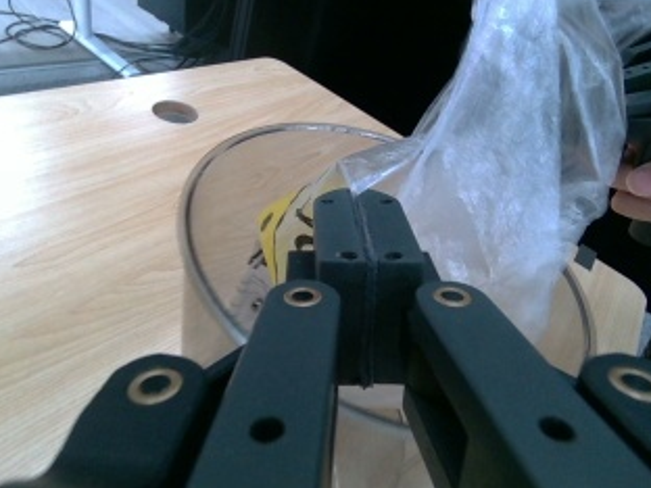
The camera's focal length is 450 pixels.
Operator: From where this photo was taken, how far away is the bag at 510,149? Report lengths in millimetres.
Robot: 158 millimeters
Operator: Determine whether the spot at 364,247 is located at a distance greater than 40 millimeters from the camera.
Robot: yes
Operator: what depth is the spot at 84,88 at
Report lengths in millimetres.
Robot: 483 millimeters
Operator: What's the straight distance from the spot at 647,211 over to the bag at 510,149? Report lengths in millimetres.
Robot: 146 millimeters
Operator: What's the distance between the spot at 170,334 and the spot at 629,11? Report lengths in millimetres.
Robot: 314 millimeters
